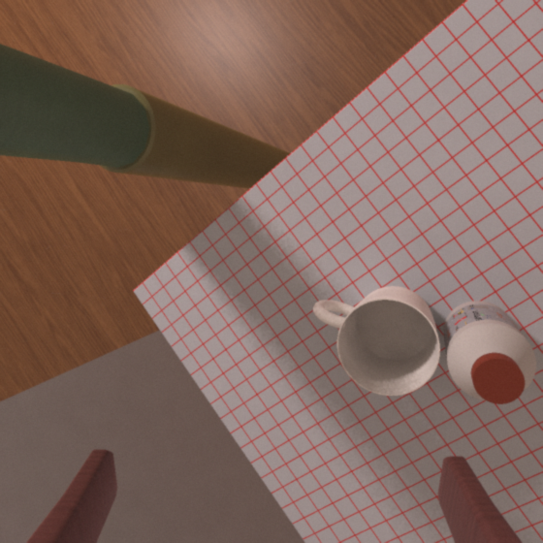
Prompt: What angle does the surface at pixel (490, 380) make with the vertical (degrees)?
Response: 90

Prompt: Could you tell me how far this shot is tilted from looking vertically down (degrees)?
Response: 20

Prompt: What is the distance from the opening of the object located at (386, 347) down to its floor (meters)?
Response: 0.077

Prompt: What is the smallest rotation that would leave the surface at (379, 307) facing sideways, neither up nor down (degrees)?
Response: 90

